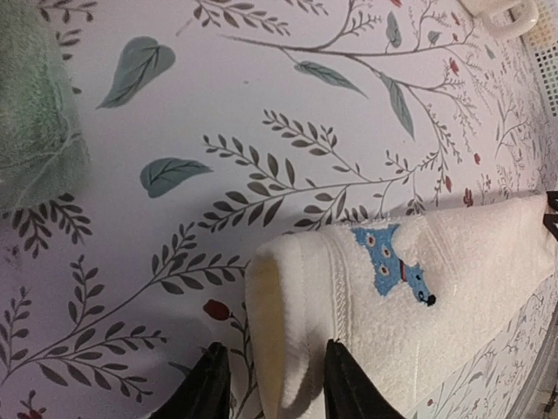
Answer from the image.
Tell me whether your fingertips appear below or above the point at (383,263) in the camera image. In the camera image, the fingertips are below the point at (383,263).
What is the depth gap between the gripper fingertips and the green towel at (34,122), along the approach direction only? Roughly 0.8cm ahead of the tips.
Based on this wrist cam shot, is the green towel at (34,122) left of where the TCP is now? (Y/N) Y
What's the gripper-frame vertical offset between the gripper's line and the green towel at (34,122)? Moving 8.1cm up aligns it.
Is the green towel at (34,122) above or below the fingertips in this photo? In the photo, the green towel at (34,122) is above the fingertips.
